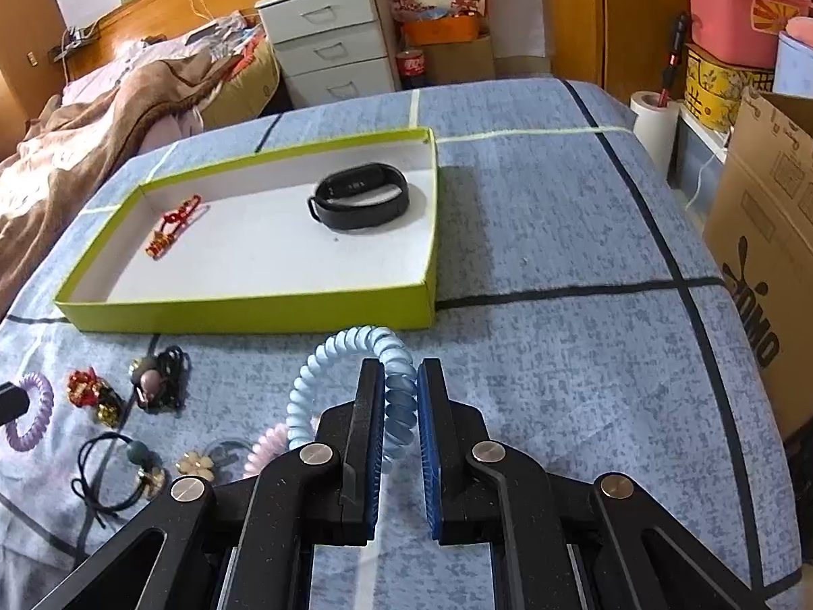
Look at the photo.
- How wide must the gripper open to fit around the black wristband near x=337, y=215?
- 2.7 inches.
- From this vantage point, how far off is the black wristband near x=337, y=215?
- 10.0 inches.
